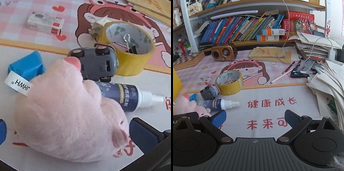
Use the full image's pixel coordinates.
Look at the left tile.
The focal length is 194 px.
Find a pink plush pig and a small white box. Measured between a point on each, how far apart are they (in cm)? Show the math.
Pink plush pig: pixel (63, 115), depth ≈ 13.5 cm
Small white box: pixel (45, 23), depth ≈ 29.4 cm
Offset across the image ≈ 11.2 cm
Depth offset = 29.4 − 13.5 = 15.9 cm
Straight-line distance = √(offset across the image² + depth offset²) = √(11.2² + 15.9²) = 19.4 cm
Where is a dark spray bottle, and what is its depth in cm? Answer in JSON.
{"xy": [123, 98], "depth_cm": 20.8}
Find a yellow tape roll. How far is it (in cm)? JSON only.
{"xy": [131, 63], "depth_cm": 25.5}
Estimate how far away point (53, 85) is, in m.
0.14
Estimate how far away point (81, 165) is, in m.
0.18
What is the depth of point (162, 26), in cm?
41.5
